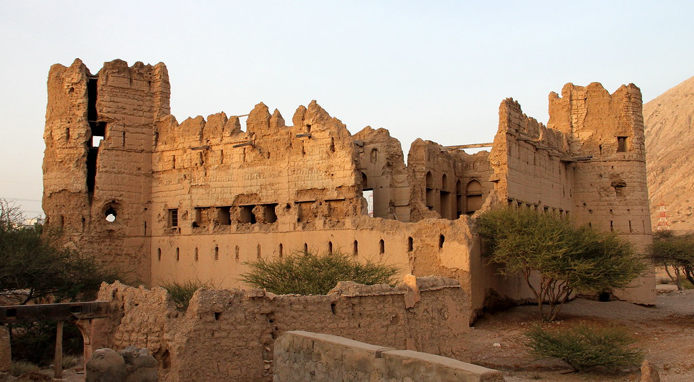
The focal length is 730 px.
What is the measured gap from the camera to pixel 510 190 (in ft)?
69.0

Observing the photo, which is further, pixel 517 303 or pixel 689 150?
pixel 689 150

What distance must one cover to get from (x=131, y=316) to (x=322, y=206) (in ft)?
34.5

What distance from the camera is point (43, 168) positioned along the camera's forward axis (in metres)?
25.3

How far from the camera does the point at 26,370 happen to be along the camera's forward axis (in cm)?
1280

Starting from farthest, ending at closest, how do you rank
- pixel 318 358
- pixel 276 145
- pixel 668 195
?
pixel 668 195 → pixel 276 145 → pixel 318 358

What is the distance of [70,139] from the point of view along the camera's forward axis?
24781mm

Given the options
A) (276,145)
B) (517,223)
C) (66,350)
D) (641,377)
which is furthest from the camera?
(276,145)

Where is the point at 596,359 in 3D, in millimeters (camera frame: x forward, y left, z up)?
(13867, -4730, -3190)

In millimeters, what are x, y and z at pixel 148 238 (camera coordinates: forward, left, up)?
(25812, 7012, -1684)

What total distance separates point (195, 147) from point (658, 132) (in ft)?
220

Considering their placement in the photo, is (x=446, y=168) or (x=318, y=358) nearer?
(x=318, y=358)

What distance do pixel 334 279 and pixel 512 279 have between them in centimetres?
763

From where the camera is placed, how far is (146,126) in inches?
1013

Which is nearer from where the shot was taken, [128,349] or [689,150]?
[128,349]

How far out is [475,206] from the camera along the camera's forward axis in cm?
2703

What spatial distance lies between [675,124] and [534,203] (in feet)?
205

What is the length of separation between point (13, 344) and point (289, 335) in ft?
28.5

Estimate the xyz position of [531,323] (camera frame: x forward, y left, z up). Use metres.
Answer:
(18.58, -4.67, -3.36)

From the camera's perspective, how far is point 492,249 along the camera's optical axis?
1936cm

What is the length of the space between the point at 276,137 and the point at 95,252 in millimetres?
7379

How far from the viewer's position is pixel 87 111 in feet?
81.4

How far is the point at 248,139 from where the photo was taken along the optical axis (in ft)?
78.0
